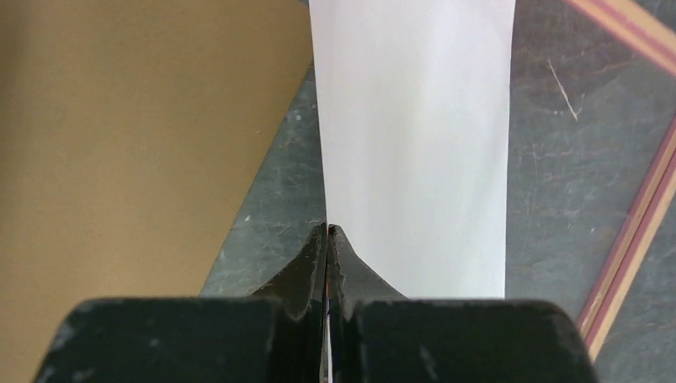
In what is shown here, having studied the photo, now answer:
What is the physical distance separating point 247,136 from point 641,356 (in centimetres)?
53.0

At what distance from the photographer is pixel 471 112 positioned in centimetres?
32.7

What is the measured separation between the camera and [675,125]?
38.9 cm

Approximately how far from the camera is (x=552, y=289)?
15.32 inches

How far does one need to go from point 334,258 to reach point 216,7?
0.751 feet

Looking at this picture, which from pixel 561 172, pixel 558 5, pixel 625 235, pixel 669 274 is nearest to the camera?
pixel 558 5

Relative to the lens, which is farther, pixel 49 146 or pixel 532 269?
pixel 532 269

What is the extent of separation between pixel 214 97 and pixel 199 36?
0.140 ft

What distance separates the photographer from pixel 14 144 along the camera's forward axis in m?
0.24

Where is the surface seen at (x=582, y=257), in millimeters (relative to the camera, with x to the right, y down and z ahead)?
(263, 71, 393)

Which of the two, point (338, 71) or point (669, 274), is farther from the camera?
point (669, 274)

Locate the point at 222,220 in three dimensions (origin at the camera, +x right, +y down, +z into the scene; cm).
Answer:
(-9.0, 2.3, 28.3)

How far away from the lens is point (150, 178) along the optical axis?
10.34 inches

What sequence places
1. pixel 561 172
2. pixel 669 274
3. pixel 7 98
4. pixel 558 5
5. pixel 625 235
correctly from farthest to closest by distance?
1. pixel 669 274
2. pixel 625 235
3. pixel 561 172
4. pixel 558 5
5. pixel 7 98

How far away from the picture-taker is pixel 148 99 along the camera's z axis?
0.25 meters

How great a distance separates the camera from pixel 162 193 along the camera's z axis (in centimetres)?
26.7

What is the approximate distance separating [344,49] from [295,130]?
0.07 m

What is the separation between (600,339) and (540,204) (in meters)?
0.17

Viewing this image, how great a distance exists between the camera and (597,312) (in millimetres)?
398

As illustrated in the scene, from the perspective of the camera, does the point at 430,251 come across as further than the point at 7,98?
Yes

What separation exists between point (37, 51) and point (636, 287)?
0.61m

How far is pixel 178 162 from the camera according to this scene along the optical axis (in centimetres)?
26.6

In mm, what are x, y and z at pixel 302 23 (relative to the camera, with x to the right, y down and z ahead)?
(-27, -127, 273)
